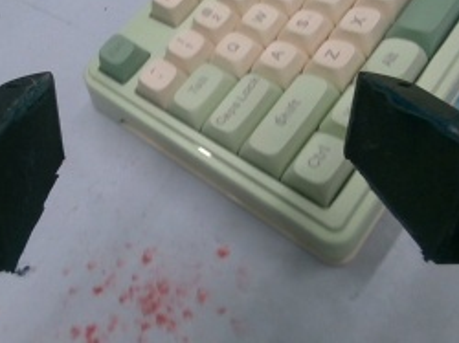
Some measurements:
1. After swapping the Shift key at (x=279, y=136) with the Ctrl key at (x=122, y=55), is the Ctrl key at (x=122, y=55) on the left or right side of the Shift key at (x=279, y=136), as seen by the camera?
right
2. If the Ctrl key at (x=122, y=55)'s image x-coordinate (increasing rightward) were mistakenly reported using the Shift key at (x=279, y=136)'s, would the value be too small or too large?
too large
